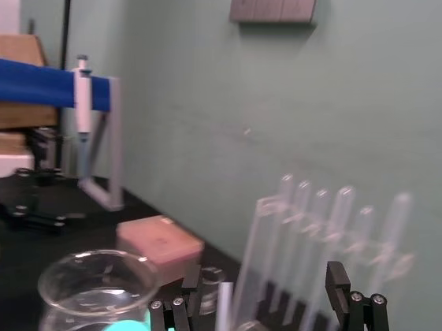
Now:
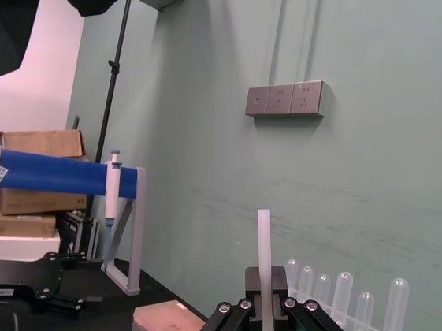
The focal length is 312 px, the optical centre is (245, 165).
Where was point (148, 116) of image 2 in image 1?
[116, 20]
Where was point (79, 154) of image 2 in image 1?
[39, 62]
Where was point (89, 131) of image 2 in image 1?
[48, 37]
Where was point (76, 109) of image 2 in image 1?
[29, 10]
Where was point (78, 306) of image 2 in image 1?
[60, 223]
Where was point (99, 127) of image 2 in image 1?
[60, 33]
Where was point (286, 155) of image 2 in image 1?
[273, 68]
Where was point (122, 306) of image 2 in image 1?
[104, 222]
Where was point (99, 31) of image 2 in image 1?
out of view
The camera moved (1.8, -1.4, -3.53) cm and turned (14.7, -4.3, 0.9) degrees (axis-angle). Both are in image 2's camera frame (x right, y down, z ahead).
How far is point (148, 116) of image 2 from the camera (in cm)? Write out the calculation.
Same point in image 1: (116, 20)
Lens distortion: small
Without the rotation = (116, 20) rotated by (-14.7, 4.3, -0.9) degrees = (150, 113)
Parallax in y = 113 - 116 = -3 px, too small to triangulate
Depth by eye ≈ 148.2 cm
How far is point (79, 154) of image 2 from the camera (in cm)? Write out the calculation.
Same point in image 1: (39, 62)
Lens distortion: small
Without the rotation = (39, 62) rotated by (-14.7, 4.3, -0.9) degrees = (79, 151)
Parallax in y = 151 - 154 = -3 px, too small to triangulate
Depth by eye ≈ 169.0 cm
